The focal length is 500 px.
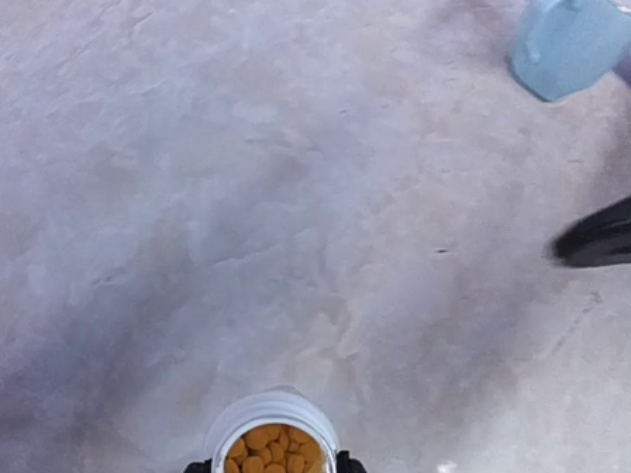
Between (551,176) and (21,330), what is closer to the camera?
(21,330)

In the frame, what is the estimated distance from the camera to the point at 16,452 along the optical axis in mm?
179

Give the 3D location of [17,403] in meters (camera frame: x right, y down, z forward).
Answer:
(-0.133, 0.076, 0.188)

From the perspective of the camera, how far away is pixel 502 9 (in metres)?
0.400

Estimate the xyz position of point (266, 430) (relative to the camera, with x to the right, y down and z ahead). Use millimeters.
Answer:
(-8, 34, 83)

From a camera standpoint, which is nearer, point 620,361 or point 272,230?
point 272,230

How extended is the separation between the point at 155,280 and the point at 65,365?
0.195 ft

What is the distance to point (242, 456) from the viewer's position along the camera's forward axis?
0.264 feet

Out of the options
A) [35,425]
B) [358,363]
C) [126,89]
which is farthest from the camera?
[126,89]

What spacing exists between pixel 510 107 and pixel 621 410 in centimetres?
22.3

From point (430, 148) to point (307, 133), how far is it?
79mm

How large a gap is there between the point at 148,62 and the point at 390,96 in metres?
0.156

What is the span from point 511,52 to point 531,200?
0.129 m

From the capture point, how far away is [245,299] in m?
0.237

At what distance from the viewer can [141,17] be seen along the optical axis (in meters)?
0.296

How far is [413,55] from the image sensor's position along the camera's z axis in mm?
338

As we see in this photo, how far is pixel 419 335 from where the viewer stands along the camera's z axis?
0.250 meters

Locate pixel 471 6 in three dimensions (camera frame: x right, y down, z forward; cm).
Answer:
(13.9, -19.8, 38.8)

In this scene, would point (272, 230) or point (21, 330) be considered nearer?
point (21, 330)

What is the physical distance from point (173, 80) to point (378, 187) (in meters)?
0.136

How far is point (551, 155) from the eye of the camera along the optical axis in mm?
333

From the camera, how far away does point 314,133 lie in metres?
0.287

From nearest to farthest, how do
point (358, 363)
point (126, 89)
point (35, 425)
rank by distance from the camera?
point (35, 425) < point (358, 363) < point (126, 89)
